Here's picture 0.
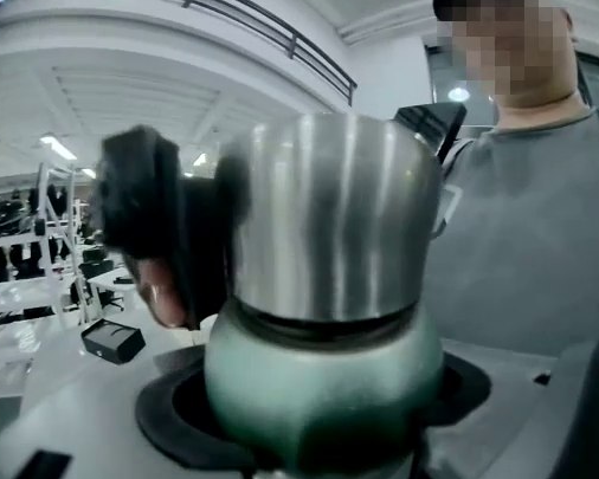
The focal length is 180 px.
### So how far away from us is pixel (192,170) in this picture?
428 cm

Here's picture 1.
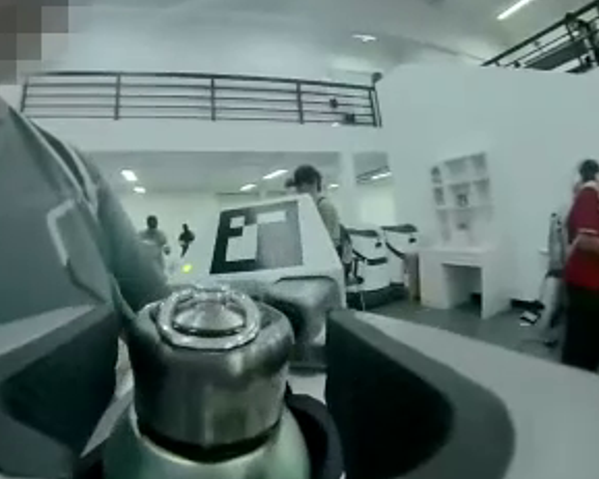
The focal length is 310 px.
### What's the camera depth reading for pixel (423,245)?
485 cm

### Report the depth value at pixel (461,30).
636 cm

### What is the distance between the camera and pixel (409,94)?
466 cm

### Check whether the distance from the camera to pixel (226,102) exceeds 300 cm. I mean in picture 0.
No

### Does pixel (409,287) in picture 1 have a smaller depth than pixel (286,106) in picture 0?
No

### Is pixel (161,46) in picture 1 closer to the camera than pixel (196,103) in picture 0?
No

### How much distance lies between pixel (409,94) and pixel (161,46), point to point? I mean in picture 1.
432 cm

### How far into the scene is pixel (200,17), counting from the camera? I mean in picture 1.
465 cm

